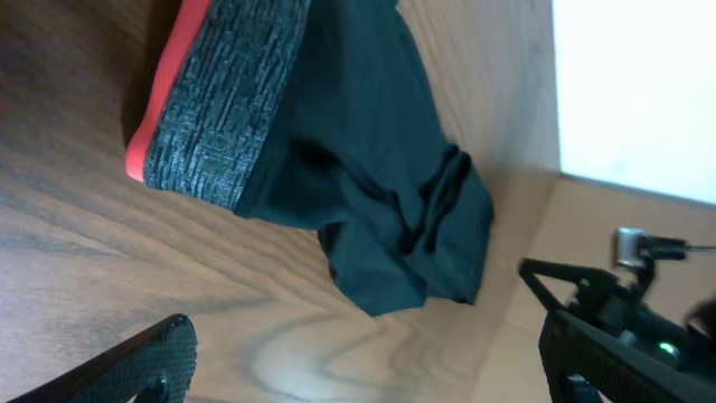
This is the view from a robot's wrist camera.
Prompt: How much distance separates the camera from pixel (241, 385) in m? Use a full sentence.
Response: The distance between the lens and pixel (241, 385) is 0.248 metres.

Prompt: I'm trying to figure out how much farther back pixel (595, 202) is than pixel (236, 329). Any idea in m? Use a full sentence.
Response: The additional distance from the camera to pixel (595, 202), beyond pixel (236, 329), is 0.697 metres.

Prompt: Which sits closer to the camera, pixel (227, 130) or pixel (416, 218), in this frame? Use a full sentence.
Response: Between pixel (416, 218) and pixel (227, 130), the nearer to the camera turns out to be pixel (227, 130).

